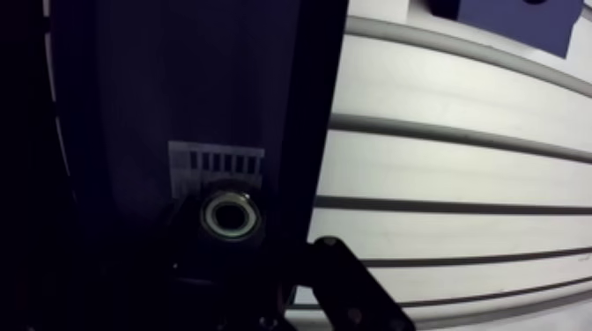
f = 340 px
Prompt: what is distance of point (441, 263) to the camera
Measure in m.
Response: 0.232 m

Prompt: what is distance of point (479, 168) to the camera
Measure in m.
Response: 0.189 m

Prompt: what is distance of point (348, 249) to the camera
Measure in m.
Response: 0.122 m

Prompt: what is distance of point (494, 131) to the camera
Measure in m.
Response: 0.175 m

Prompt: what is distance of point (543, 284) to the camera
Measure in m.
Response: 0.262 m

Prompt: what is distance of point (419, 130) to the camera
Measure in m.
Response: 0.177 m

